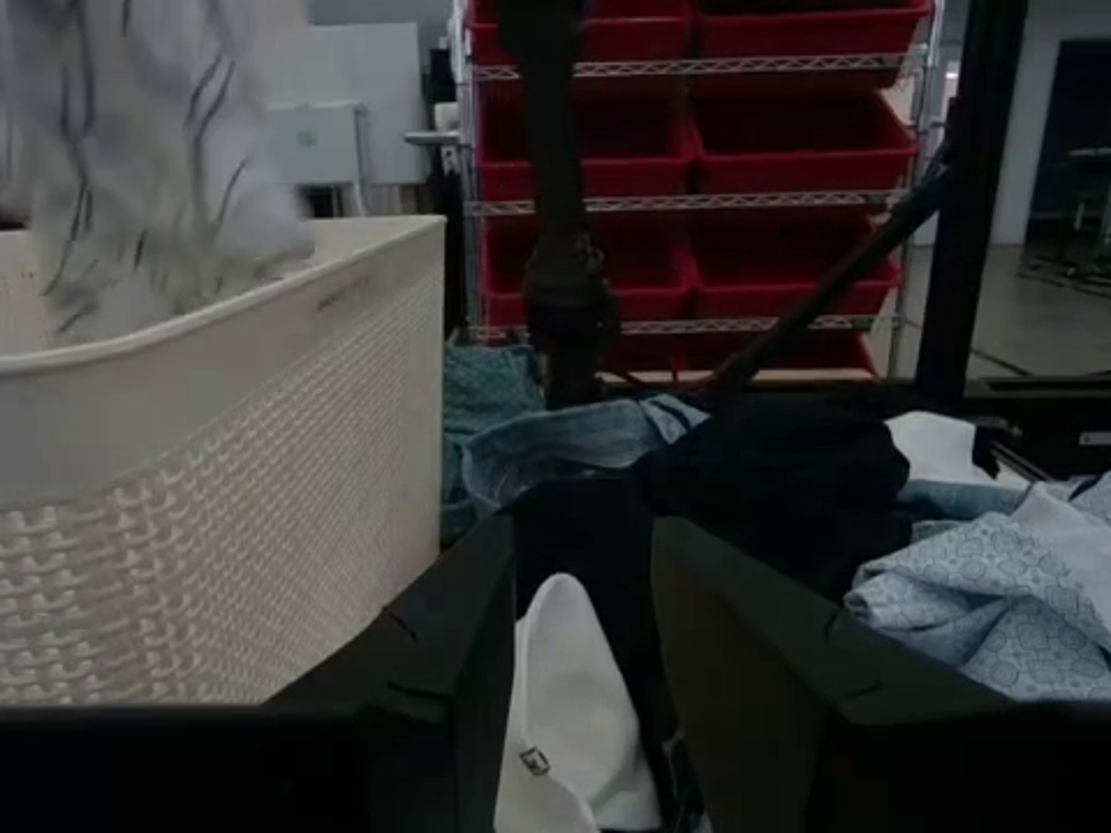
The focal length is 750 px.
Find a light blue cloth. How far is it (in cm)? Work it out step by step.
Pixel: (535, 450)
Endpoints: (463, 479), (685, 405)
Span in the image = √((685 − 463)² + (479 − 405)²) = 234 px
Actual span ≈ 14.9 cm
Distance from the camera = focal length × actual span / span in the image = 750 × 14.9 / 234 = 47.8 cm
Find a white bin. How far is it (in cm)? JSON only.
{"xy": [109, 521], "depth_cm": 14.2}
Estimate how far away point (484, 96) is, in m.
2.033
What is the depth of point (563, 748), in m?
0.254
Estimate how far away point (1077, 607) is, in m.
0.220
